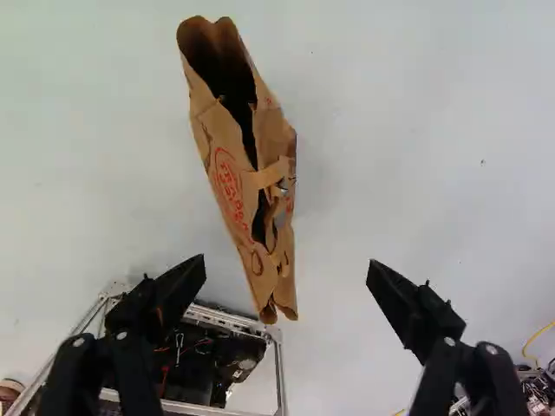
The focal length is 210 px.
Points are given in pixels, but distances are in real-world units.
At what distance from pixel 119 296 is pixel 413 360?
1296 mm

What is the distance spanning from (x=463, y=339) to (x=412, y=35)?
1.280 metres

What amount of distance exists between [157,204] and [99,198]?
5.37 inches

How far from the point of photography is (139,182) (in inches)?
19.73

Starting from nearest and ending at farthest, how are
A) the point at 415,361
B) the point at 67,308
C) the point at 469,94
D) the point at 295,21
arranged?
the point at 295,21 → the point at 469,94 → the point at 67,308 → the point at 415,361

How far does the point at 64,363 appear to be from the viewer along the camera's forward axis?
0.289 feet

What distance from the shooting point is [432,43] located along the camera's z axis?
0.435 meters

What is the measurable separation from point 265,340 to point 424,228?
0.640 metres

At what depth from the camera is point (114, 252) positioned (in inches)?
22.81

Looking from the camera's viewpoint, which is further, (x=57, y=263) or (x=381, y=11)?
(x=57, y=263)

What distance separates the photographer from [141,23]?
372 mm

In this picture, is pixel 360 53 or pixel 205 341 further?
pixel 205 341

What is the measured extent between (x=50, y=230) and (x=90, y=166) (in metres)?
0.235

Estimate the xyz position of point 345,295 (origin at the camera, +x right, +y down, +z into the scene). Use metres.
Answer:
(0.220, 0.289, 0.758)

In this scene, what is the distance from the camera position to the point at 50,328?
0.680 meters

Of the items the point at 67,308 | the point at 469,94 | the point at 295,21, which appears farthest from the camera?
the point at 67,308

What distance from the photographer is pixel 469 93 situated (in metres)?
0.488

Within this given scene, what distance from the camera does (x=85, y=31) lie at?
365mm

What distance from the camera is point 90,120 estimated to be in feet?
1.419

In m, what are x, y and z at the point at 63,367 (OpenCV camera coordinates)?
(-0.098, 0.066, 0.086)

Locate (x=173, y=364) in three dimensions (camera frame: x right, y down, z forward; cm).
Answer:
(-32.7, 42.9, 59.5)

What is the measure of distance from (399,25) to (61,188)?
844mm

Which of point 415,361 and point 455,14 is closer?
point 455,14
